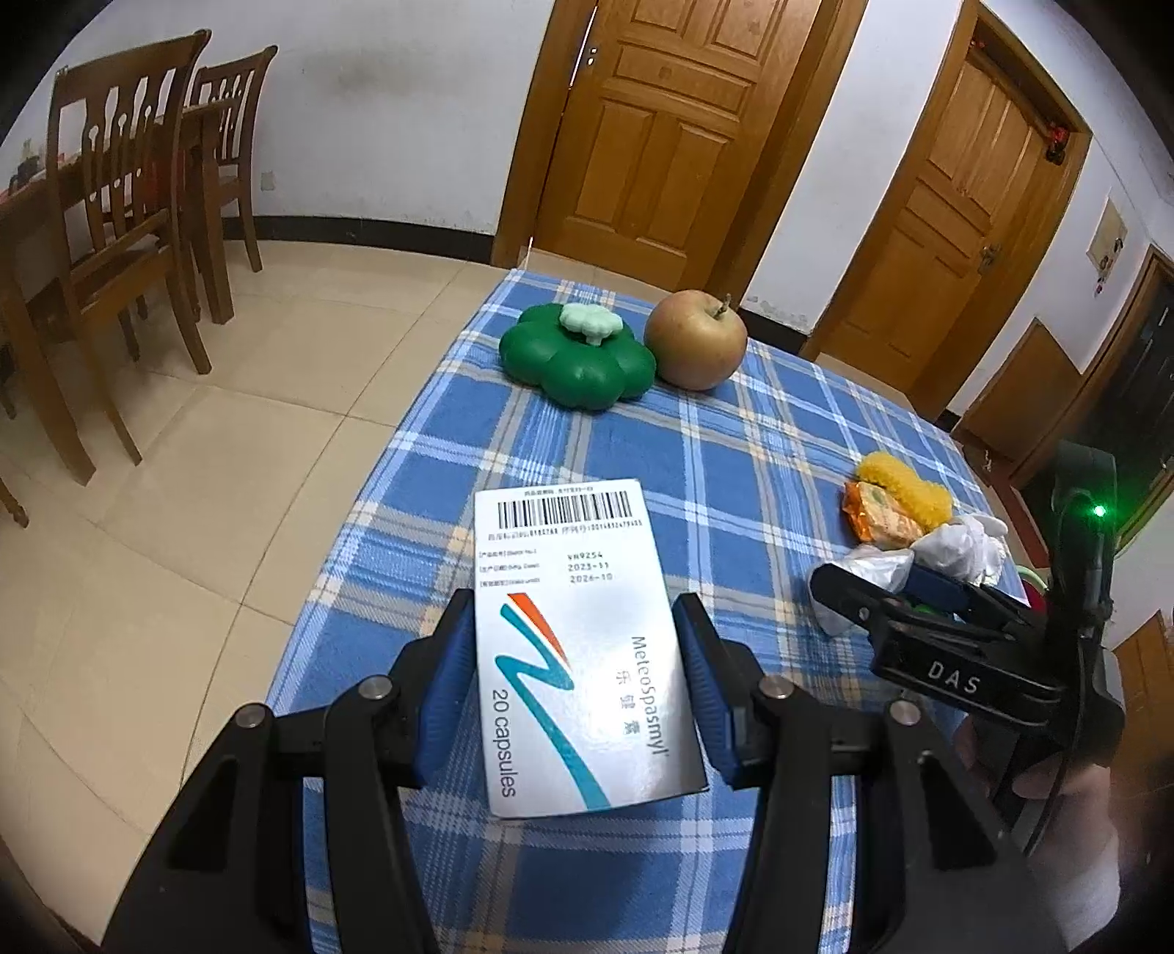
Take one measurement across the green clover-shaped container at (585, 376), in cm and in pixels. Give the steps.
Actual size ≈ 9.4 cm
Edge pixels: (502, 337), (652, 381)
Size in pixels = √((652 − 502)² + (381 − 337)²) = 156 px
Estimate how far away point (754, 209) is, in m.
1.375
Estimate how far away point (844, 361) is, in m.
1.949
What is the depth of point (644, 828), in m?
0.119
